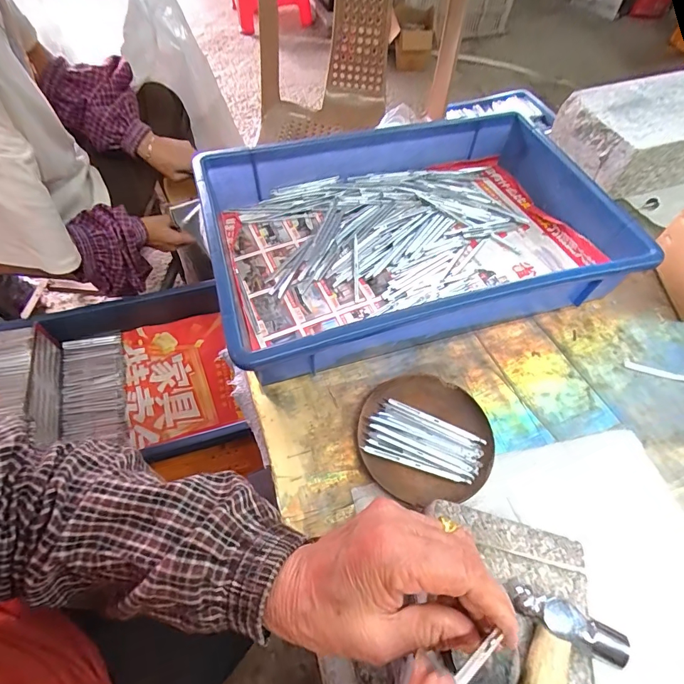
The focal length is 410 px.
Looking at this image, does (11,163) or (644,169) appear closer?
(11,163)

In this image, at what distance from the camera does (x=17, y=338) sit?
641mm

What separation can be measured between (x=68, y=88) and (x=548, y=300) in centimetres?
80.2

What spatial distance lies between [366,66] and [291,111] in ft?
0.579

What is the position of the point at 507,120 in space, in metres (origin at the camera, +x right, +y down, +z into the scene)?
(0.216, -0.289, 0.530)

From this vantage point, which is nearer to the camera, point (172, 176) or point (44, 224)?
point (44, 224)

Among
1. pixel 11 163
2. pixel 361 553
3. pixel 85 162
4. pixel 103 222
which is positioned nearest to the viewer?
pixel 361 553

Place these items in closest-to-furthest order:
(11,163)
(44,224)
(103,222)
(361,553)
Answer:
(361,553) < (11,163) < (44,224) < (103,222)

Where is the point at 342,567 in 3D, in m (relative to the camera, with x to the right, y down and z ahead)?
(0.000, 0.110, 0.199)

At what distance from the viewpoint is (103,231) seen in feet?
2.115

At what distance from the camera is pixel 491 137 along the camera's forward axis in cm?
54.3

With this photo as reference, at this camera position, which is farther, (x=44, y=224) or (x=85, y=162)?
(x=85, y=162)

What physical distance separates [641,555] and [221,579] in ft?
1.079

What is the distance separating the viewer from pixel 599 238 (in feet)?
1.471

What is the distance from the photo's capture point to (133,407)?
25.95 inches

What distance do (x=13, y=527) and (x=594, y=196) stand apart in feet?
1.892

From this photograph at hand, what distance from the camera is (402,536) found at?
19.7 centimetres

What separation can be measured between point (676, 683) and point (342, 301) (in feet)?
1.309

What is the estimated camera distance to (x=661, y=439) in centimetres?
37.7

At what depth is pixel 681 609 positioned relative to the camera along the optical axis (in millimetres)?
309

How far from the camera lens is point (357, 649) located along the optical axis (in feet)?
0.640

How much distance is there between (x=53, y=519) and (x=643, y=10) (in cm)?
298.5

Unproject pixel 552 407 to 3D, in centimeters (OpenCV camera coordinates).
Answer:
(19.8, 6.2, 38.4)
